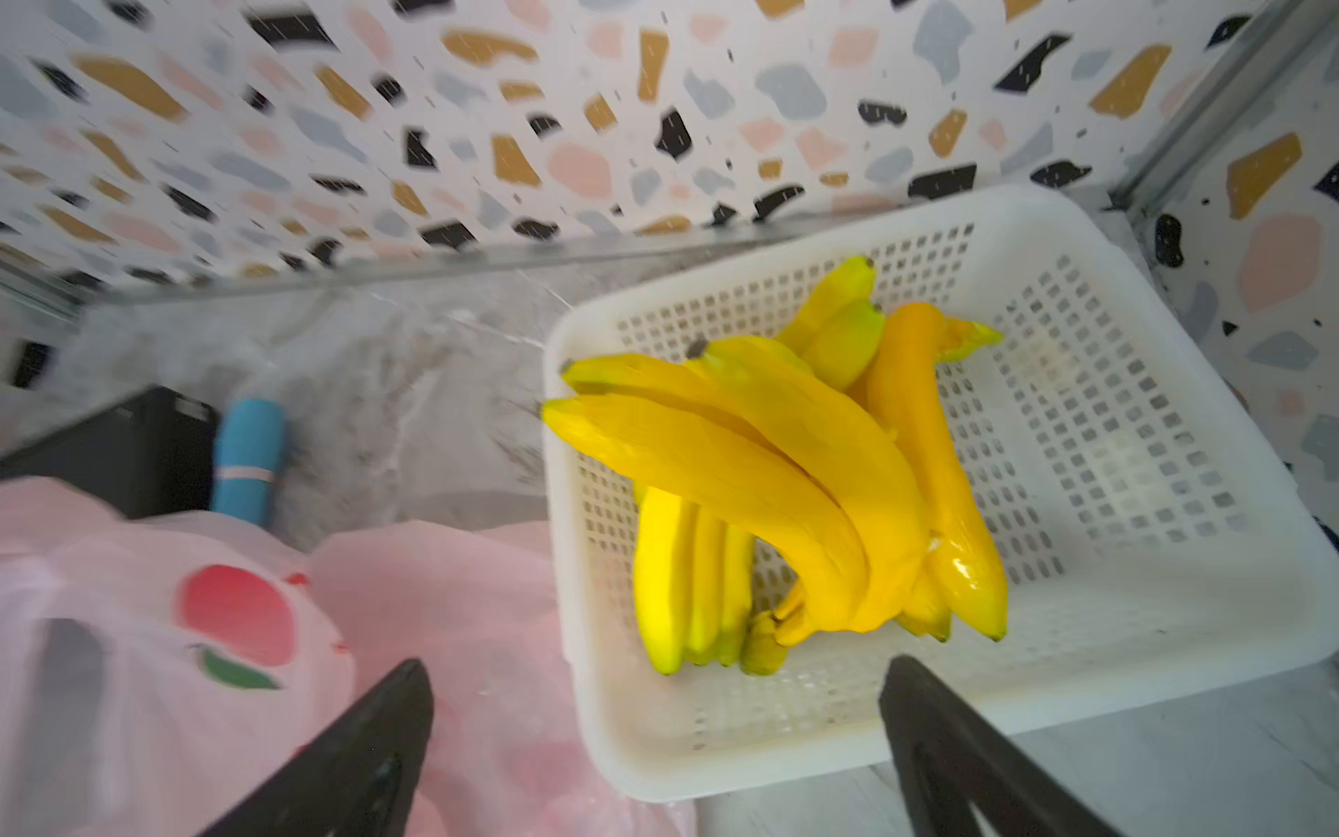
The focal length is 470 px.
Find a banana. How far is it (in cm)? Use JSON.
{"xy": [662, 562], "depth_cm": 26.0}
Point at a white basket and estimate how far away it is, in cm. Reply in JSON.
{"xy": [1174, 565], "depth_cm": 24.0}
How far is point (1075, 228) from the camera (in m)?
0.281
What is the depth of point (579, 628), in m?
0.243
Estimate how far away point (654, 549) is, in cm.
26.2
